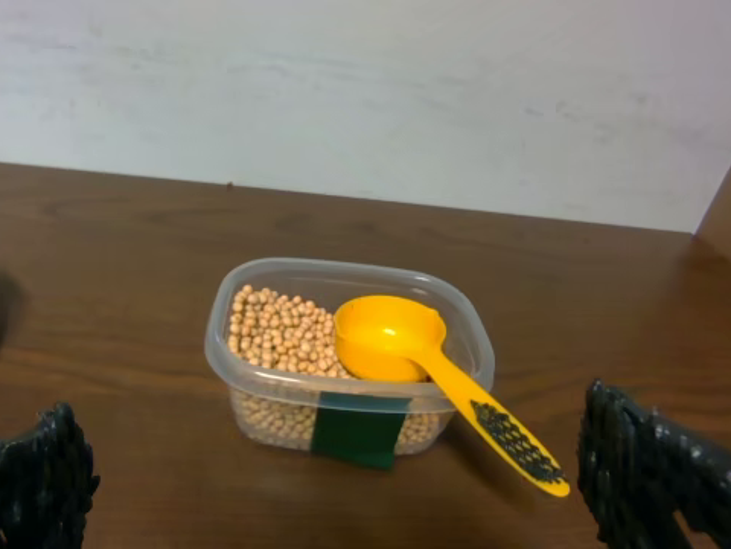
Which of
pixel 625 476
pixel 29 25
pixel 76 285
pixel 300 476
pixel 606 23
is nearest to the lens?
pixel 625 476

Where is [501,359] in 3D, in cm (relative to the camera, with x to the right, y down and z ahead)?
(10.6, 6.6, 39.8)

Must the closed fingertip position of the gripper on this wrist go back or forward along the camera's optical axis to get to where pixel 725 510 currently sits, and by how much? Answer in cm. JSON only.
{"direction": "back", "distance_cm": 2.8}

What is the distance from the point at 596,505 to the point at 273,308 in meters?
0.242

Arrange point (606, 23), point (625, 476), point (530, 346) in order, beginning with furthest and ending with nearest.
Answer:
point (606, 23)
point (530, 346)
point (625, 476)

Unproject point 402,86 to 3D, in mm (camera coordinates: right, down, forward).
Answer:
(41, -212, 560)

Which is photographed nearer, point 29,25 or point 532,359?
point 532,359

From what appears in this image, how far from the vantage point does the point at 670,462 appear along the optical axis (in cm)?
7.5

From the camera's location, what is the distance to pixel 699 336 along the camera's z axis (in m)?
0.483

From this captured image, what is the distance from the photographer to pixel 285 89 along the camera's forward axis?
21.43 inches

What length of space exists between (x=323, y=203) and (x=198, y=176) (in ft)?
0.510

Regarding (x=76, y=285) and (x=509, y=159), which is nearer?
(x=76, y=285)

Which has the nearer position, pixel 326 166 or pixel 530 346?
pixel 530 346

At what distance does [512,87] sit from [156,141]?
41.6cm

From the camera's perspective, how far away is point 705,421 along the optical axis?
1.245 feet

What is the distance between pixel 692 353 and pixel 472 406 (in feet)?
1.047

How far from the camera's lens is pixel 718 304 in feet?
1.782

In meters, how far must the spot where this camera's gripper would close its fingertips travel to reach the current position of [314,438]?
0.191

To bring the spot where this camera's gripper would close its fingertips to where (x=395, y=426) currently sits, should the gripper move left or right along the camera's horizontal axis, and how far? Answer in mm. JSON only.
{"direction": "right", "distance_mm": 24}

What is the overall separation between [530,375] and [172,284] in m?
0.295

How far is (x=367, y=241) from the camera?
0.527 metres

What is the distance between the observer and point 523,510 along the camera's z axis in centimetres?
28.4

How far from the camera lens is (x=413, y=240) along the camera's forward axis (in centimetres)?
54.9

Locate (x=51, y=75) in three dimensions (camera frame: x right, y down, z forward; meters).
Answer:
(-0.342, -0.217, 0.504)

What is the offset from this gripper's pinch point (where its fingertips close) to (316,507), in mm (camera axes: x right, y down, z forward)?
(-17, 88, 165)

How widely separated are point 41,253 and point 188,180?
21.1cm

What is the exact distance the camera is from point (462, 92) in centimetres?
57.3
